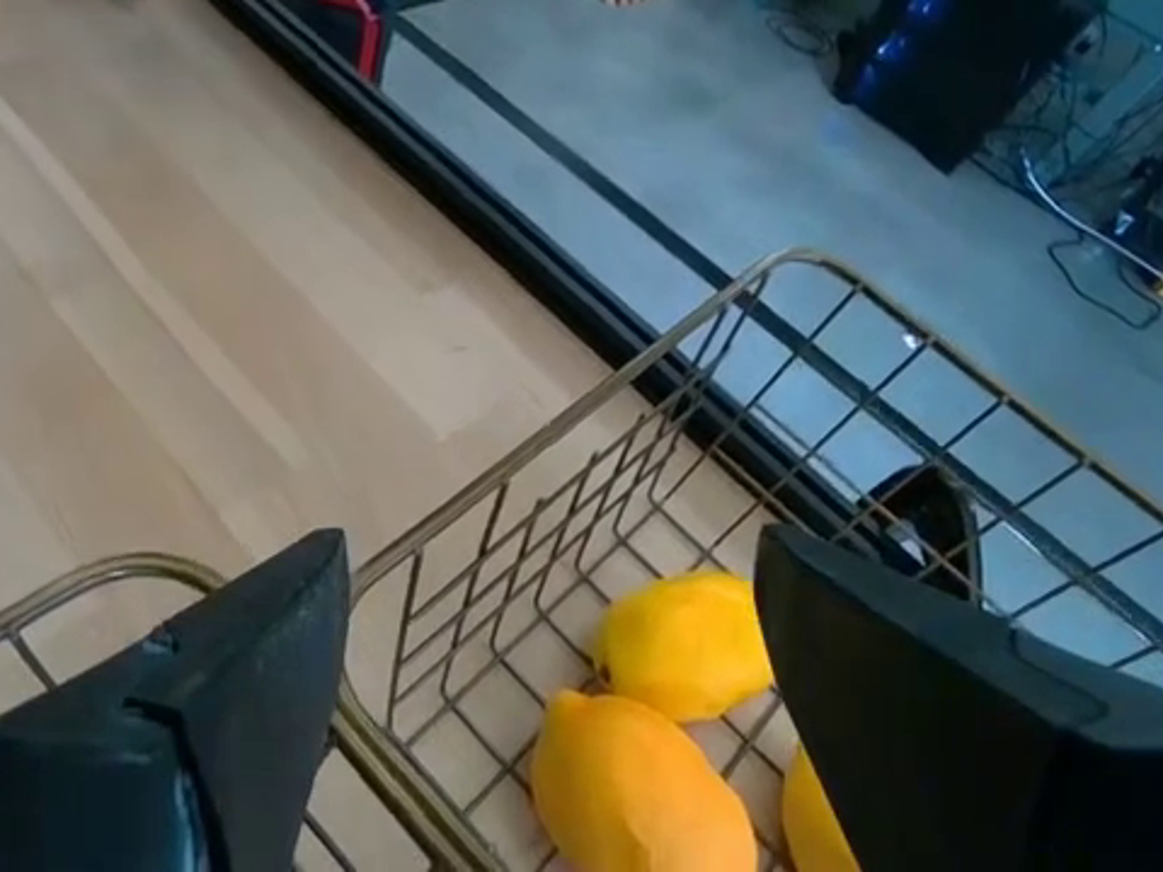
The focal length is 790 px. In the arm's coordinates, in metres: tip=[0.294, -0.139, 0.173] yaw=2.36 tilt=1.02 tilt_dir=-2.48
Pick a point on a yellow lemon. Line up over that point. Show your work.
Yellow lemon: at (679, 655)
Spot straight below the gripper: (384, 828)
Gap right in the picture ≈ 0.094 m
Gap up in the picture ≈ 0.052 m
Picture right, in the arm's axes = (cos(yaw), sin(yaw)) = (cos(2.36), sin(2.36)) = (-0.710, 0.704)
Picture up, in the arm's axes = (-sin(yaw), cos(yaw)) = (-0.704, -0.710)
Move = gap right · picture right + gap up · picture up = 0.094 · (-0.710, 0.704) + 0.052 · (-0.704, -0.710) = (-0.103, 0.029) m
New position = tip + move = (0.294, -0.139) + (-0.103, 0.029) = (0.191, -0.110) m
Distance to move = √((-0.103)² + 0.029²) = 0.107 m
Lined up to begin with (within 0.02 m)? 0.107 ≥ 0.02, so no
